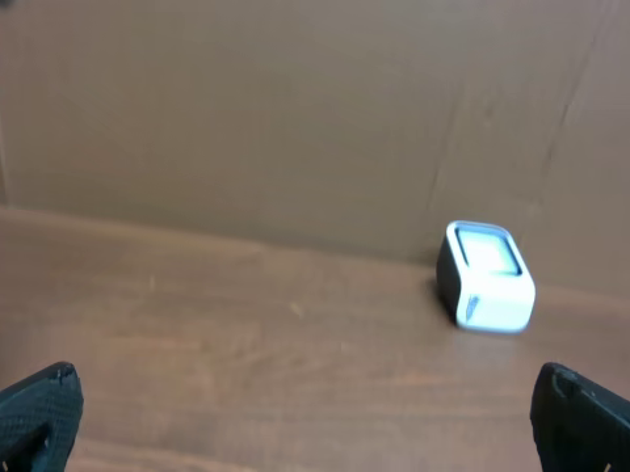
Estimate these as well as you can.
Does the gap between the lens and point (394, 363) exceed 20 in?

no

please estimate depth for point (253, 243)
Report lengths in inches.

25.1 in

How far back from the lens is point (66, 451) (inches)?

3.4 in

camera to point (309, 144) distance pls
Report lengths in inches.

23.5 in

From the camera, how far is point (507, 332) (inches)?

20.1 in

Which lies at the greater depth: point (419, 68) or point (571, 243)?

point (571, 243)

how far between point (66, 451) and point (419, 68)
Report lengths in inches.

22.2 in

